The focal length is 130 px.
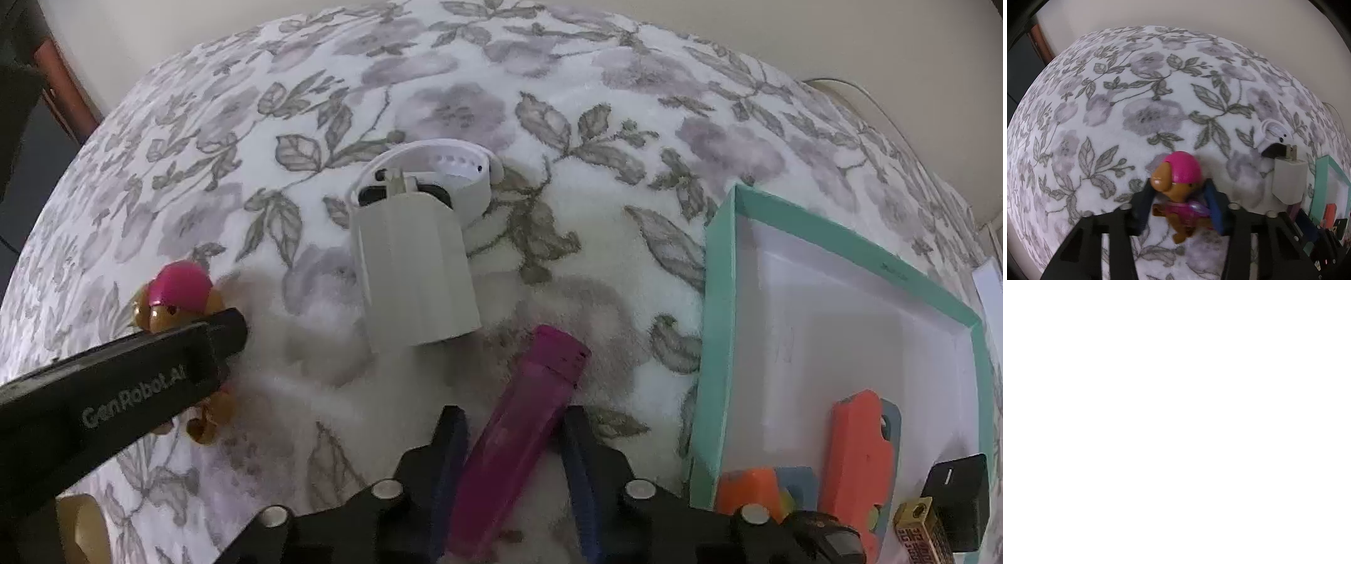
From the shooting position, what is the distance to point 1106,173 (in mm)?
127

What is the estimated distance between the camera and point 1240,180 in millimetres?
128

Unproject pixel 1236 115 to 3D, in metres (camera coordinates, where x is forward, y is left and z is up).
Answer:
(0.154, -0.074, 0.042)

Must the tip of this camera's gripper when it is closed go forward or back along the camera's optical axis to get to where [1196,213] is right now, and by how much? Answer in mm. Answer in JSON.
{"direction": "back", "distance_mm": 33}

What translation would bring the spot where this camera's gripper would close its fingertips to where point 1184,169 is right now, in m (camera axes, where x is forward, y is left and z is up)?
(-0.033, -0.004, 0.019)

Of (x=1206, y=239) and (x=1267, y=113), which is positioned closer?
(x=1206, y=239)

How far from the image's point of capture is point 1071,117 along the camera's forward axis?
15.0 cm

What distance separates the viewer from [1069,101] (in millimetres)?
162

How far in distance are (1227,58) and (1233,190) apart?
0.230 meters

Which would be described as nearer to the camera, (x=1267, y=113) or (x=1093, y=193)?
(x=1093, y=193)

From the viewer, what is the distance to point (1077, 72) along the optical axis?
189 mm

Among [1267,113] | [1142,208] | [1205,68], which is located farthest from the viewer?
[1205,68]

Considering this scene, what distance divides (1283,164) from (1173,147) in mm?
116

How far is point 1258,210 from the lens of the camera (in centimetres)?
11.6

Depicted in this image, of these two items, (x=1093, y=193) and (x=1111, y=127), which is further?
(x=1111, y=127)

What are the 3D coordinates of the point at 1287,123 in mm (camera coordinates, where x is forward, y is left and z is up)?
(155, -174, 39)

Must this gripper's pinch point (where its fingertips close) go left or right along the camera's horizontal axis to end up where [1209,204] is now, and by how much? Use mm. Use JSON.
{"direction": "right", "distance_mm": 24}

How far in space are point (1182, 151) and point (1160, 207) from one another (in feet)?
0.169

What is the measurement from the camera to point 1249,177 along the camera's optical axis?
129 mm

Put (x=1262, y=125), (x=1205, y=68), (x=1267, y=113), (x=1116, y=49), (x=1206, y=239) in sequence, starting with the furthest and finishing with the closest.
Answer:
1. (x=1116, y=49)
2. (x=1205, y=68)
3. (x=1267, y=113)
4. (x=1262, y=125)
5. (x=1206, y=239)

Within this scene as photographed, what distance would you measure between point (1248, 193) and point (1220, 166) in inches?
1.78

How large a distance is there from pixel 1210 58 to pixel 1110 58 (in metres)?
0.199

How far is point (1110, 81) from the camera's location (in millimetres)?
172

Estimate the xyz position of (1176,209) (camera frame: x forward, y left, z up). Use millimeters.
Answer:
(100, 2, -50)

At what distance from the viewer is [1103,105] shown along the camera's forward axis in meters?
0.156

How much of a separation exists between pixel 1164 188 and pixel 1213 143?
0.076 meters

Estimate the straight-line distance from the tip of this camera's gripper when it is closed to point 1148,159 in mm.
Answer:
39
